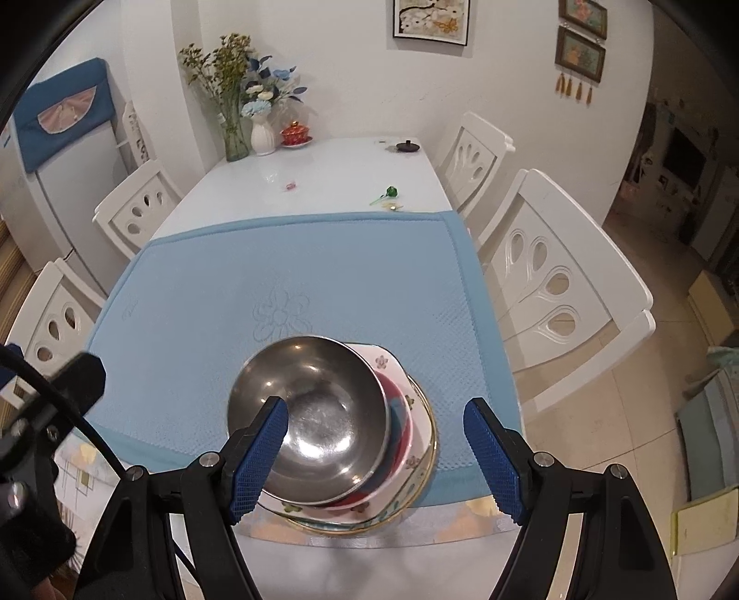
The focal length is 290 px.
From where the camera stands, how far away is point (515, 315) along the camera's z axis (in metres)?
0.451

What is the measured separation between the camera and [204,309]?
15.86 inches

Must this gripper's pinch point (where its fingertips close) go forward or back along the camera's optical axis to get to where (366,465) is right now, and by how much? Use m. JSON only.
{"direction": "forward", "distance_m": 0.041}

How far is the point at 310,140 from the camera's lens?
85.8 centimetres

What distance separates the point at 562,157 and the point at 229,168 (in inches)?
54.25

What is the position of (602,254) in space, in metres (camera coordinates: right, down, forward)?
(0.300, -0.095, 0.272)

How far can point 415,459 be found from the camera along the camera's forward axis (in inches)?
9.20

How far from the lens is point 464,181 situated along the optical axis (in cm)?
71.5

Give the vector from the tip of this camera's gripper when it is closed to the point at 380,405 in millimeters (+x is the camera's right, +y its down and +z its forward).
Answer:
(4, 13, 49)

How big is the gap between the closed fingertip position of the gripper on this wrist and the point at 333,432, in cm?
8.8

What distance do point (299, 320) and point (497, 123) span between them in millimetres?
1087

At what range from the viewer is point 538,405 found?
0.365 meters

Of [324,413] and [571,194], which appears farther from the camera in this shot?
[571,194]

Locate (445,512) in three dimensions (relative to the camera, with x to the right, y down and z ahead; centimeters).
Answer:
(7.5, 19.1, 24.2)

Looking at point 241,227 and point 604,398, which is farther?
point 604,398

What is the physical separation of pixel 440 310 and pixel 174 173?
3.565ft

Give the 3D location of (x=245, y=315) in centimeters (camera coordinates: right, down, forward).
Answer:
(-18.6, -1.8, 39.2)

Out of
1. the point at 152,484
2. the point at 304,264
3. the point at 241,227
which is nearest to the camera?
the point at 152,484

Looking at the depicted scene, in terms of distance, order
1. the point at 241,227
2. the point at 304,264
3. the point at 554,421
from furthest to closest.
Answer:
the point at 554,421
the point at 241,227
the point at 304,264

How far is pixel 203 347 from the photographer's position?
0.361 m

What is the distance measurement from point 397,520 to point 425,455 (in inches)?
3.16

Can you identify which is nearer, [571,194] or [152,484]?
[152,484]

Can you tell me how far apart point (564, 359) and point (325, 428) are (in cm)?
36.3

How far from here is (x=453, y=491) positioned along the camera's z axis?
0.828 feet

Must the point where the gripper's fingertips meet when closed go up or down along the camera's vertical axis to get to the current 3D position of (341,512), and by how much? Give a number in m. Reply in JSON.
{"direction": "down", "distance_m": 0.121}

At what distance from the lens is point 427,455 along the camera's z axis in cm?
24.4

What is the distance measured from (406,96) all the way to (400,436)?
1093mm
